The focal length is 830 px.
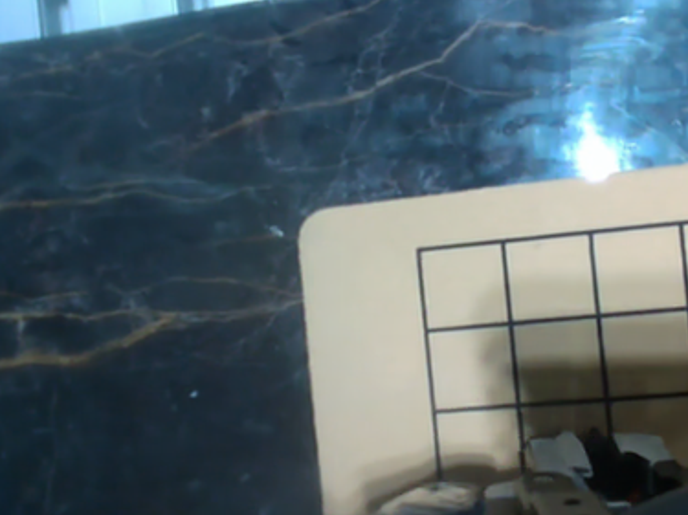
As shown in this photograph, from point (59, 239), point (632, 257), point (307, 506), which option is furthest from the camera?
point (59, 239)

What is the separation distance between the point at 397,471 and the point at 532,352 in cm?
5.0

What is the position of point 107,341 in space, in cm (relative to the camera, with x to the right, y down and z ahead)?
(-6.8, 2.5, 25.4)

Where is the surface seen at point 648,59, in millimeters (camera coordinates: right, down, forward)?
(81, -53, 215)

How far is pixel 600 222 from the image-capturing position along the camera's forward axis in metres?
0.22

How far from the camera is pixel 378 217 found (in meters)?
0.23

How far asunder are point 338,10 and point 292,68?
0.069 feet

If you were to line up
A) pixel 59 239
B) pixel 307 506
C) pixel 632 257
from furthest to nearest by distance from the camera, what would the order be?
1. pixel 59 239
2. pixel 307 506
3. pixel 632 257

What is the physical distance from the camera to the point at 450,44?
229 mm

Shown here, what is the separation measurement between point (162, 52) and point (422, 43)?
3.02 inches

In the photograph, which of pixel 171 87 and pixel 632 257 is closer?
pixel 632 257

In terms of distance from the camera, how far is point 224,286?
24.5 centimetres

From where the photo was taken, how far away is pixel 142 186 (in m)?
0.25

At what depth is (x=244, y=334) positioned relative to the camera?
9.56 inches

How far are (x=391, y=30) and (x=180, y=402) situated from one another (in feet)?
0.40

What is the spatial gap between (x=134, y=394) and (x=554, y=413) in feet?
0.40

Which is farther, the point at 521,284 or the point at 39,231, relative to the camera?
the point at 39,231

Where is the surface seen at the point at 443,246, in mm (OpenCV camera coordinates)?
(27, -3, 228)

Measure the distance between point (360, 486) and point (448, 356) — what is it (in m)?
0.04

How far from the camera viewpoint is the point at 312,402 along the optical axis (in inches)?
9.32

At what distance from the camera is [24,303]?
261 millimetres

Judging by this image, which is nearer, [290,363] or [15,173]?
[290,363]

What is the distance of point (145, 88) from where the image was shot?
0.25m
